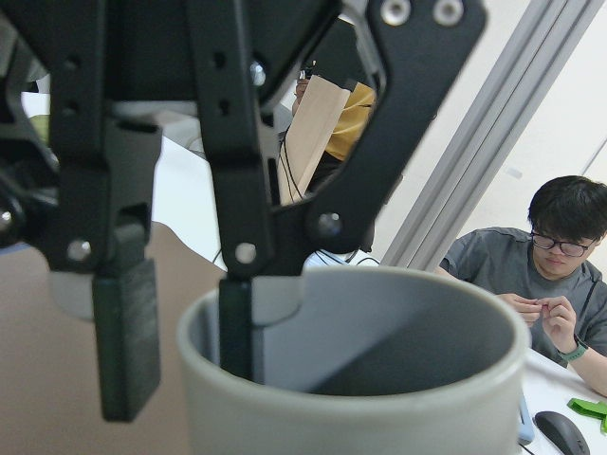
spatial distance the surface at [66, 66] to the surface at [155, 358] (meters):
0.08
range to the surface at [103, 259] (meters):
0.11
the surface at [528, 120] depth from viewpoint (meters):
0.46
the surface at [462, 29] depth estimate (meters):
0.09
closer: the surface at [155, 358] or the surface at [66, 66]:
surface at [66, 66]
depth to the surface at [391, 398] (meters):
0.08
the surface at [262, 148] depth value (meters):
0.11
